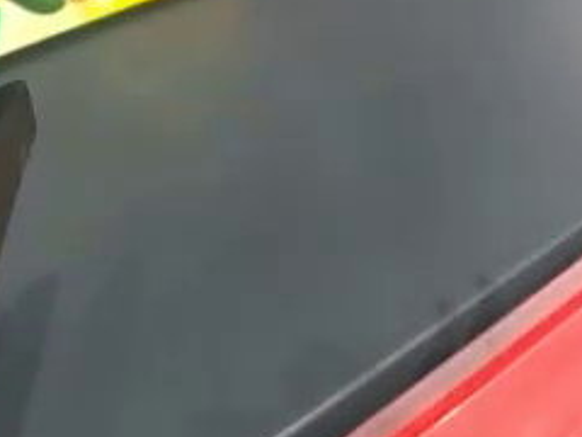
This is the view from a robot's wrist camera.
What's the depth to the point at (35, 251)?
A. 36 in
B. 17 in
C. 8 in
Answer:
C
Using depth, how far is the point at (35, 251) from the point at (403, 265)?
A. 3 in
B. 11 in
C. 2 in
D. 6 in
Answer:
A
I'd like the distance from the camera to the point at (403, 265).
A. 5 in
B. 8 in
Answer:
B
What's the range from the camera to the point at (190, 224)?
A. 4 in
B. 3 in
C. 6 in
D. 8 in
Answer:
D
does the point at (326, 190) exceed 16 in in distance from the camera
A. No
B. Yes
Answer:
A
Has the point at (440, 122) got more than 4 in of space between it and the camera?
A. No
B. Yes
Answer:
B
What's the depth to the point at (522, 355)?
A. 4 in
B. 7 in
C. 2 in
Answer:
B
